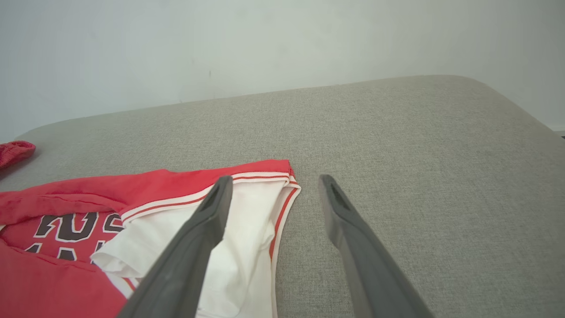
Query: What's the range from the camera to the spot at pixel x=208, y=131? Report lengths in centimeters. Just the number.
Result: 31.4
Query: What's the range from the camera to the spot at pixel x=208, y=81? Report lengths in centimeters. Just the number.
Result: 57.5
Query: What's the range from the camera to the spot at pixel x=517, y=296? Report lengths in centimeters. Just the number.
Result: 13.2
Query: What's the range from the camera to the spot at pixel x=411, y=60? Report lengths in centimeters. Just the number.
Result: 50.7
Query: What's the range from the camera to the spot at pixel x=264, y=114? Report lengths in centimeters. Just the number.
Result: 33.3
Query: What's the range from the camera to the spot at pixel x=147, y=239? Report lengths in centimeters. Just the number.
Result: 15.7
